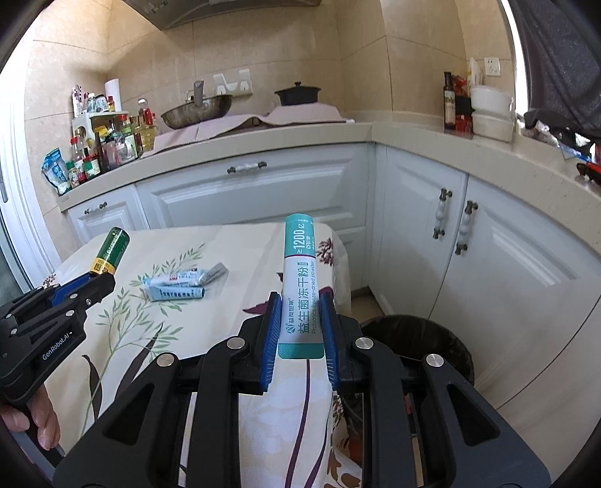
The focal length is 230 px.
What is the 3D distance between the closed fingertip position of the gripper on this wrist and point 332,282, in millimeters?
183

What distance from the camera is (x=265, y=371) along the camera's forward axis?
0.070 m

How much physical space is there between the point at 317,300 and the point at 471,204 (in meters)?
0.384

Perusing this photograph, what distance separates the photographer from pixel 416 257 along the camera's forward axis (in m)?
0.594

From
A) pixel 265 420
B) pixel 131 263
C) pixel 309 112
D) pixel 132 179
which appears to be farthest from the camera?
pixel 309 112

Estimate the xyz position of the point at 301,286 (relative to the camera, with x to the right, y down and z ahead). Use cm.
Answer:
(0.0, 2.4, 12.5)

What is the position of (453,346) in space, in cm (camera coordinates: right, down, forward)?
(30.8, 21.2, 36.0)

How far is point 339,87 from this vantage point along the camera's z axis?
3.413 ft

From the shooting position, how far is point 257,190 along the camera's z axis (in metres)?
0.700

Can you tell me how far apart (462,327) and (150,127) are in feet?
4.280

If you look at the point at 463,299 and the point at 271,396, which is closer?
the point at 271,396

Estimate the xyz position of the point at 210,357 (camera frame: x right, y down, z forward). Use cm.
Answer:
(-3.1, 4.0, 6.8)

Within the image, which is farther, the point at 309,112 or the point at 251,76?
the point at 251,76

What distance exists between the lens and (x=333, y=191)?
0.753 meters

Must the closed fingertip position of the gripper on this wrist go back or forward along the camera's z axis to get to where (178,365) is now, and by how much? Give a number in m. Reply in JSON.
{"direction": "back", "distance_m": 0.065}

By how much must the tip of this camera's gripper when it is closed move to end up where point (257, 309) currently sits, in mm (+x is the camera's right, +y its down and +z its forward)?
(-55, 46, 141)

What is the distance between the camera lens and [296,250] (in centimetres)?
13.7

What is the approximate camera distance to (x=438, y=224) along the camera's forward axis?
0.440m

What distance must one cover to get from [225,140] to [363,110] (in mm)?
675

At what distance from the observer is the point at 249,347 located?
0.256 ft

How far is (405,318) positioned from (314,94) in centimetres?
86.8

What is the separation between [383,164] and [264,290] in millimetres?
578

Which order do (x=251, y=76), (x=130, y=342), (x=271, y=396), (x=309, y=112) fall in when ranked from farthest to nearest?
(x=251, y=76) > (x=309, y=112) > (x=130, y=342) > (x=271, y=396)

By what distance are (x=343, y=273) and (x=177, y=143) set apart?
688 millimetres

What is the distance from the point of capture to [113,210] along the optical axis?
608 mm

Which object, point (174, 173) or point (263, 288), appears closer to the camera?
point (263, 288)

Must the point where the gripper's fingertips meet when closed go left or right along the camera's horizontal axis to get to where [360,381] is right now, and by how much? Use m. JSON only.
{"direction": "right", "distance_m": 0.018}
